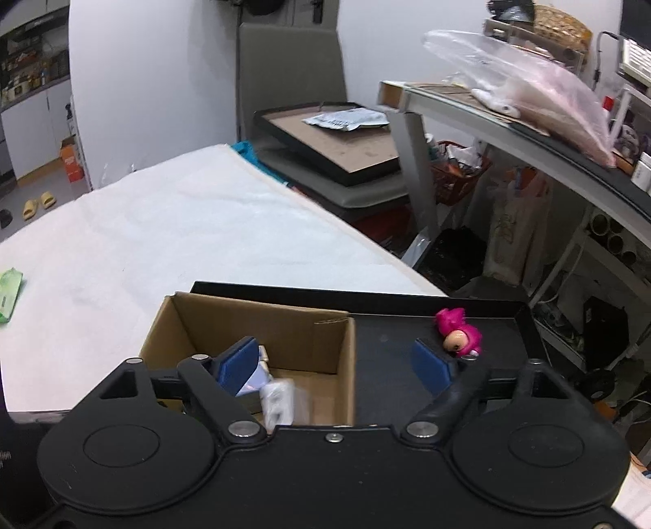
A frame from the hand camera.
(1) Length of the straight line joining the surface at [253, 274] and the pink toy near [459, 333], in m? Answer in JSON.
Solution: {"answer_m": 0.244}
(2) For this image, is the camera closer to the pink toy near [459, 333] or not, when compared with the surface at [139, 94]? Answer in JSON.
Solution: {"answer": true}
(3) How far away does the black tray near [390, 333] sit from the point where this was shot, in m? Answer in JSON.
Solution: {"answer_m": 0.313}
